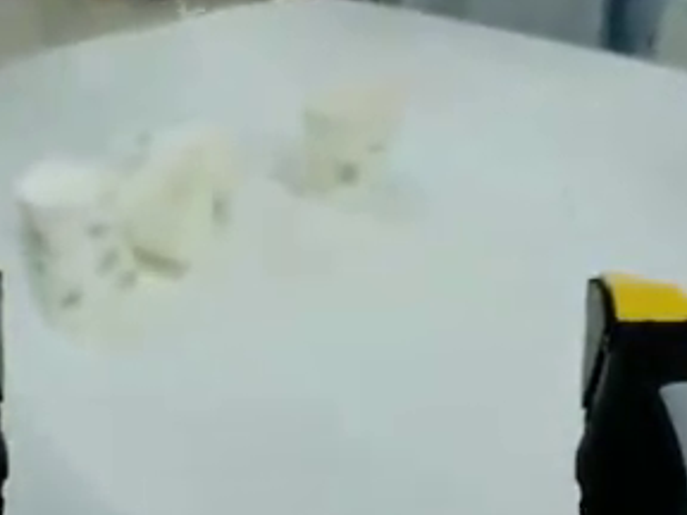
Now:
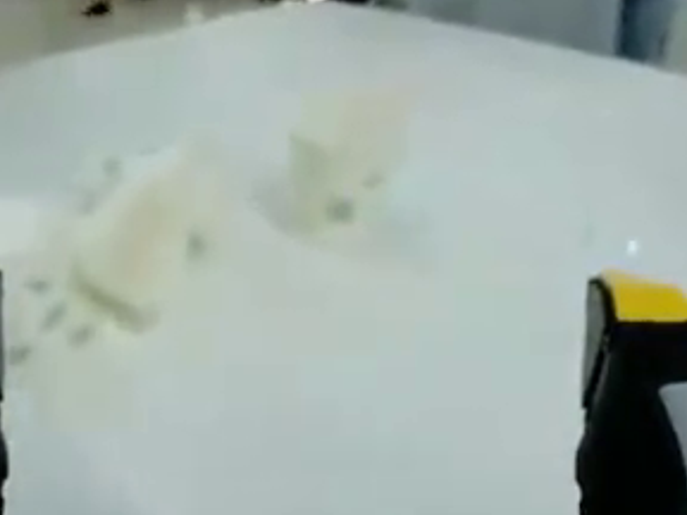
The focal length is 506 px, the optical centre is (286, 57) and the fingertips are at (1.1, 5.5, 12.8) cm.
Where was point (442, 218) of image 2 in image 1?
[440, 194]
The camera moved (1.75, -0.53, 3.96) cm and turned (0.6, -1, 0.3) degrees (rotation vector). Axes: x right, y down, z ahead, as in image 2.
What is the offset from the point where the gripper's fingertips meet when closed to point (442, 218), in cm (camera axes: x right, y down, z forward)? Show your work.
In image 1: (440, 194)
Lens distortion: too large to triangulate
Estimated depth ~ 35.1 cm
Right of the camera ~ 11.6 cm
Down from the camera ~ 12.0 cm
From the fingertips = (right, down, depth) - fingertips = (11.6, 12.0, 35.1) - (1.1, 5.5, 12.8) = (10.5, 6.5, 22.3) cm
Between the fingers? no
